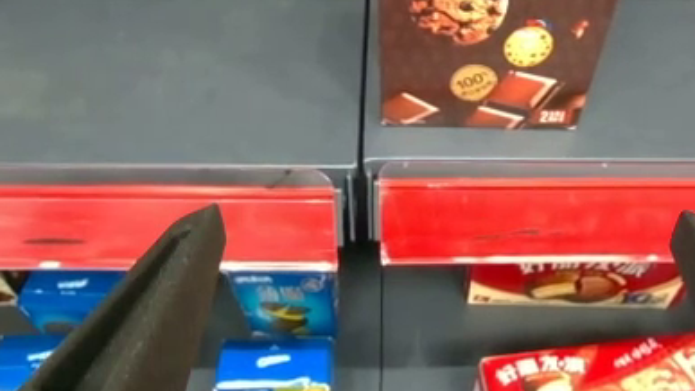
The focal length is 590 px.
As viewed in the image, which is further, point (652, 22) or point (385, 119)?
point (652, 22)

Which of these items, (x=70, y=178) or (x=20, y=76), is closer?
(x=70, y=178)

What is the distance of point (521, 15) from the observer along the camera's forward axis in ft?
0.750

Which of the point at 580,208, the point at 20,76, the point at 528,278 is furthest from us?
the point at 528,278

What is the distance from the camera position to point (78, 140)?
0.287 meters

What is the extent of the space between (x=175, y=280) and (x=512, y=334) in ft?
1.873

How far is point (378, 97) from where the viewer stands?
0.964 feet

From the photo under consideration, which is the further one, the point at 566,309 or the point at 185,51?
the point at 566,309

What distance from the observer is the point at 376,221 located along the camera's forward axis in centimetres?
27.0

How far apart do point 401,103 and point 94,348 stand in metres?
0.201

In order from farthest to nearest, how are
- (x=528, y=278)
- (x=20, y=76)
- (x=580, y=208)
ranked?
(x=528, y=278) > (x=20, y=76) > (x=580, y=208)

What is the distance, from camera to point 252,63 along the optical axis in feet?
1.043

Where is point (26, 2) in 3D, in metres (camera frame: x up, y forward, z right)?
(0.110, 0.367, -0.183)

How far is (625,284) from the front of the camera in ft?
1.970

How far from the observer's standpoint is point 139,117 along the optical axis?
29.5 centimetres

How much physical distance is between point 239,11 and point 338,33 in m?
0.061

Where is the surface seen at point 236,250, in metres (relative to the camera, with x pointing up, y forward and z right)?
(-0.025, 0.272, -0.050)

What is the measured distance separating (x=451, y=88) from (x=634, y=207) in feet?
0.326

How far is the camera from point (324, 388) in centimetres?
48.1

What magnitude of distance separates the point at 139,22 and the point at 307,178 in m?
0.154

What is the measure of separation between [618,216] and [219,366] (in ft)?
1.174

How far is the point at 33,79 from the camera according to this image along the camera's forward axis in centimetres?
31.9

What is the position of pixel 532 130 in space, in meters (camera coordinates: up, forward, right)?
(0.031, 0.272, 0.087)
